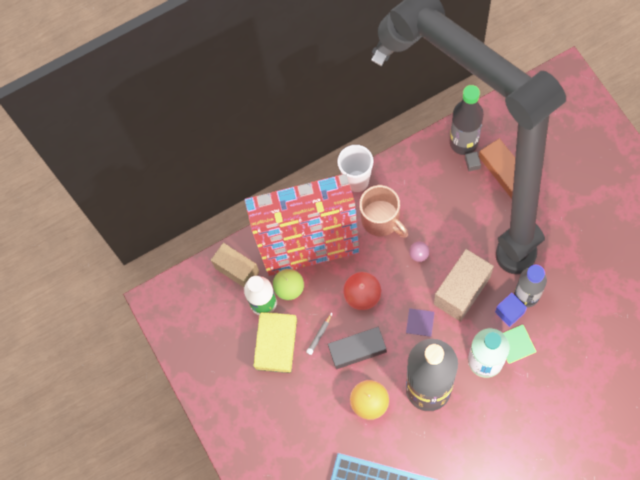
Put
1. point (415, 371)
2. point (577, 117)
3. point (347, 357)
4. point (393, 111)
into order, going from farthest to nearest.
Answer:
point (393, 111) > point (577, 117) > point (347, 357) > point (415, 371)

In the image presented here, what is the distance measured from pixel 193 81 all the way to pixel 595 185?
850mm

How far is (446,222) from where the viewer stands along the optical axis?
89.03 inches

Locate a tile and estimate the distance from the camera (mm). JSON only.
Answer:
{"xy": [420, 322], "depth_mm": 2196}

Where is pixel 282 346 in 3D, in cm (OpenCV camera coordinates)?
(-7.3, 20.7, 216.7)

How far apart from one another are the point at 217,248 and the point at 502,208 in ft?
1.92

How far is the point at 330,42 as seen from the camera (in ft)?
8.10

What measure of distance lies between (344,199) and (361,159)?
0.29m

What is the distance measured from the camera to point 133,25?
203.3cm

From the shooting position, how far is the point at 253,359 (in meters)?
2.20

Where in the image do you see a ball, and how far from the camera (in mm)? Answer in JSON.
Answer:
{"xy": [419, 251], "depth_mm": 2204}

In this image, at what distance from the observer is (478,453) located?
6.926 feet

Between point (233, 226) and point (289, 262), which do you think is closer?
point (289, 262)

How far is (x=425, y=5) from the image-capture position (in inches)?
70.26

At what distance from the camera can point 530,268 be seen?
2064 mm

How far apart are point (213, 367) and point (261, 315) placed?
140 mm

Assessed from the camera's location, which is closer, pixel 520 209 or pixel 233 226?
pixel 520 209

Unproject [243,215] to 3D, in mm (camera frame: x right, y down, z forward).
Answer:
(-204, -65, 2974)

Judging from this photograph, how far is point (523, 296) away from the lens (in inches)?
84.14
